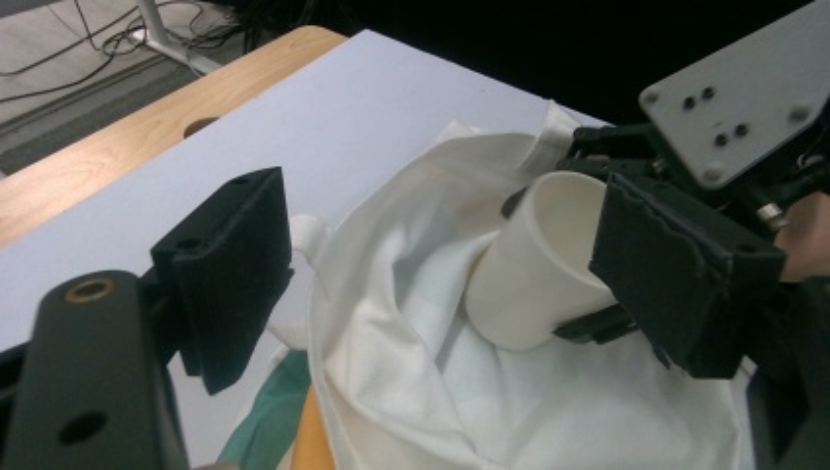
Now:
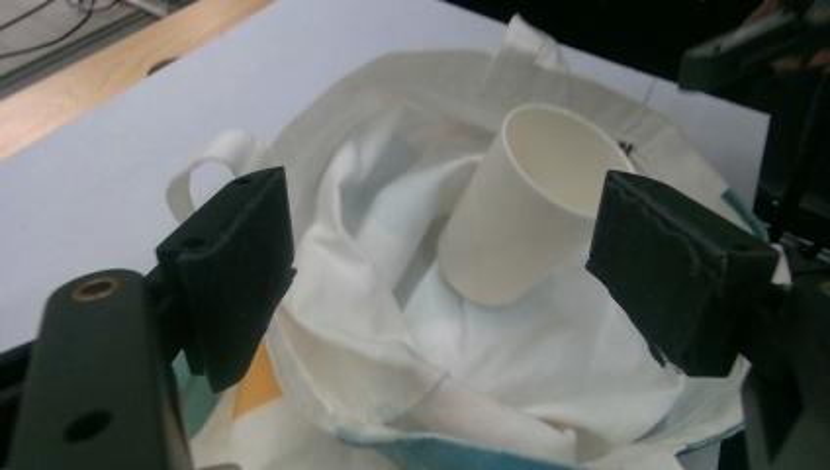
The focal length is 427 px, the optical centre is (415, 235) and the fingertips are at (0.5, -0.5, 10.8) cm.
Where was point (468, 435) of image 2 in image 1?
out of view
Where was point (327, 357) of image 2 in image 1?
[387, 450]
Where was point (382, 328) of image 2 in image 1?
[431, 409]
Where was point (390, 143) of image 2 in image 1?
[434, 217]
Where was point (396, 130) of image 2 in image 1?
[440, 204]
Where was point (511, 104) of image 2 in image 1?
[542, 173]
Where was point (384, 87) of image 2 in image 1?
[437, 165]
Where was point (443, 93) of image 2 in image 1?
[485, 170]
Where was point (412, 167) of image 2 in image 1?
[451, 238]
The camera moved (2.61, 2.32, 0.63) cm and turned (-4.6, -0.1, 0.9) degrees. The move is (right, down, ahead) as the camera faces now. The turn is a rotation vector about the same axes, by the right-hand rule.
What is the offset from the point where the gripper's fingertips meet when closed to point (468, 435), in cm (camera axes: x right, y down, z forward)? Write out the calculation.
Match in image 1: out of view, so can't triangulate
Depth ≈ 16.7 cm
Right of the camera = (x − centre x) × depth / focal length = (468 − 415) × 16.7 / 427 = 2.1 cm
Down from the camera = (y − centre y) × depth / focal length = (435 − 235) × 16.7 / 427 = 7.8 cm
From the fingertips = (right, down, depth) − fingertips = (2.1, 7.8, 16.7) − (0.5, -0.5, 10.8) = (1.6, 8.3, 5.9) cm
Would closing now pinch that exact spot? no
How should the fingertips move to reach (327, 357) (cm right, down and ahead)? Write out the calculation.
Match in image 1: (387, 450)
Lens distortion: small
With the camera's turn undone = (387, 450) rotated by (4.6, 0.1, -0.9) degrees = (392, 409)
Parallax in x = 392 − 327 = 65 px
Pixels from centre = 392 − 415 = -23 px
Depth = (focal length × move right − pixels from centre × move ahead) / parallax = (427 × 2.61 − (-23) × 0.63) / 65 = (1114.47 − (-14.49)) / 65 = 1128.96 / 65 = 17.4 cm
Right of the camera = (x − centre x) × depth / focal length = (327 − 415) × 17.4 / 427 = -3.6 cm
Down from the camera = (y − centre y) × depth / focal length = (357 − 235) × 17.4 / 427 = 5.0 cm
From the fingertips = (right, down, depth) − fingertips = (-3.6, 5.0, 17.4) − (0.5, -0.5, 10.8) = (-4.1, 5.5, 6.6) cm
Would closing now pinch that exact spot? no
